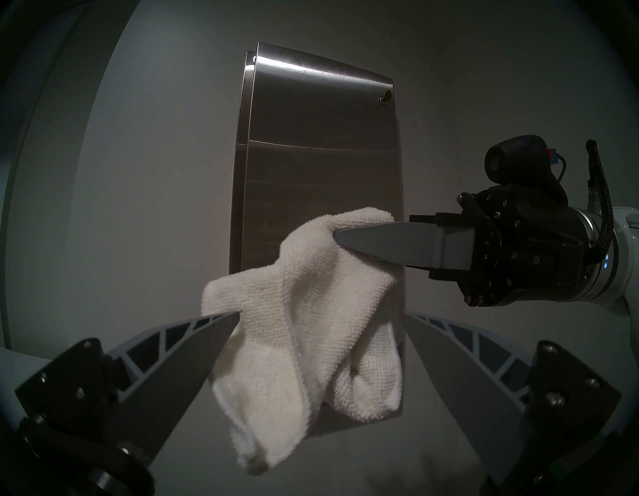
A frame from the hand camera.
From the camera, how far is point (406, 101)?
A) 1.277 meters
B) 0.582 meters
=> B)
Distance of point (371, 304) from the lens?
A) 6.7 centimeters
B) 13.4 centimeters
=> B)
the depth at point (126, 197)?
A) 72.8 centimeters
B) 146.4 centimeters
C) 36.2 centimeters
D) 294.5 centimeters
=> C)
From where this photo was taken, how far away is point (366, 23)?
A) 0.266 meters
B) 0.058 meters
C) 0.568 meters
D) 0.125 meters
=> C)
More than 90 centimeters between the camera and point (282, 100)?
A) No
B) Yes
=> A)
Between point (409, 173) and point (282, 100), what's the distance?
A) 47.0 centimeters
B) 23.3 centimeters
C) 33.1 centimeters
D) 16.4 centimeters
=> C)
